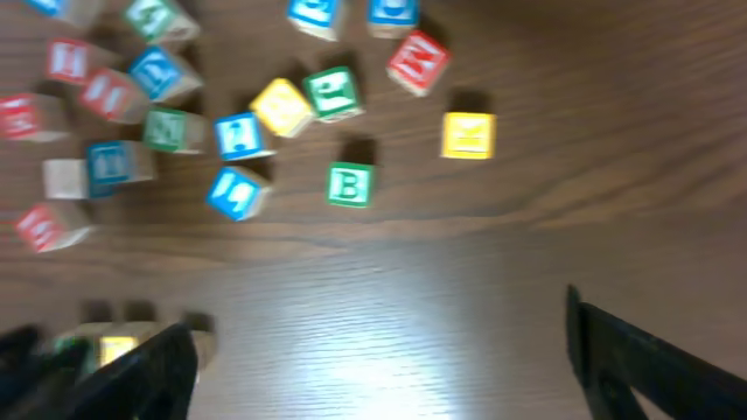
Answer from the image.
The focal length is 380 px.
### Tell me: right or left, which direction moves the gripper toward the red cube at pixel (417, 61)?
right

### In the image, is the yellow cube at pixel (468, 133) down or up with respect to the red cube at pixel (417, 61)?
down

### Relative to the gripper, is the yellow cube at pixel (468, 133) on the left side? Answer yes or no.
no

